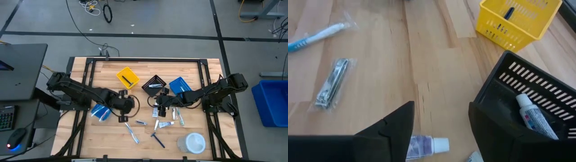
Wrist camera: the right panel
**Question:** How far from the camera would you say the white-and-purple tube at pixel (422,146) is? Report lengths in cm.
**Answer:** 16.9 centimeters

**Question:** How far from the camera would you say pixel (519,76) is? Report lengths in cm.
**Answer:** 21.9 centimeters

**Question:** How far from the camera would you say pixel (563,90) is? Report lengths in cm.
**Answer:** 19.6 centimeters

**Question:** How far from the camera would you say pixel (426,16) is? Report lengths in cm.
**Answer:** 29.7 centimeters

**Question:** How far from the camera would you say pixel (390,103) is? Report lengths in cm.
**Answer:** 20.5 centimeters

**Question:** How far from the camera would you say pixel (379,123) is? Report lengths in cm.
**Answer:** 7.0 centimeters

